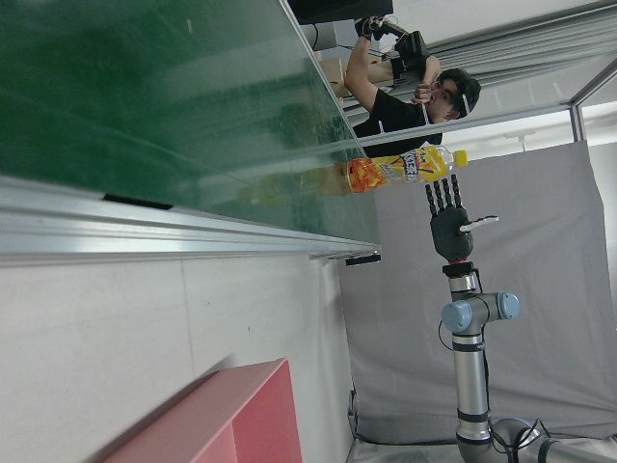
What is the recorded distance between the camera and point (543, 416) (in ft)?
5.044

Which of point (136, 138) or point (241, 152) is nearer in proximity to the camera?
point (136, 138)

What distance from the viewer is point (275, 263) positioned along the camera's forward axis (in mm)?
983

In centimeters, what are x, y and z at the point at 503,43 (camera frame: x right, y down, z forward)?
(117.8, -113.4, 269.3)

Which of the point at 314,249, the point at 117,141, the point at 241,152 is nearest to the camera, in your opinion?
the point at 117,141

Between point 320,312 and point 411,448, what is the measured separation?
24.52 inches

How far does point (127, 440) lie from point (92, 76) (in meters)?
0.406

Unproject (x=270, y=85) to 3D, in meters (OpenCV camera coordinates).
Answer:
(-0.034, -0.128, 0.390)

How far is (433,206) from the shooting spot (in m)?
1.310

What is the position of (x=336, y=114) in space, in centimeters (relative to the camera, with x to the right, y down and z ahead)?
(5.1, -21.6, 82.4)

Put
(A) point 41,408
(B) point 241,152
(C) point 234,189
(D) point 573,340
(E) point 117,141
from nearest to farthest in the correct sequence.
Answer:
(E) point 117,141 < (C) point 234,189 < (B) point 241,152 < (A) point 41,408 < (D) point 573,340

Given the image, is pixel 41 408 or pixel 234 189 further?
pixel 41 408

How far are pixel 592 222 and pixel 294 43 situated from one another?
1.422m

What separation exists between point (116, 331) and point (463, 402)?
989 mm

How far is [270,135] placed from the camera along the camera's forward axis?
0.367 metres

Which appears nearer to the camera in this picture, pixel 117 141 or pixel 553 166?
pixel 117 141

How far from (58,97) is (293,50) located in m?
0.411

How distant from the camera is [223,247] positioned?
0.247m

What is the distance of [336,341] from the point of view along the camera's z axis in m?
1.508

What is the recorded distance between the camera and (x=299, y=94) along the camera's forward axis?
51.0 cm

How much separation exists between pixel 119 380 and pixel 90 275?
0.111 m

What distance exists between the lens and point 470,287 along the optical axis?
4.094 feet

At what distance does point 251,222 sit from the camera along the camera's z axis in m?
0.294
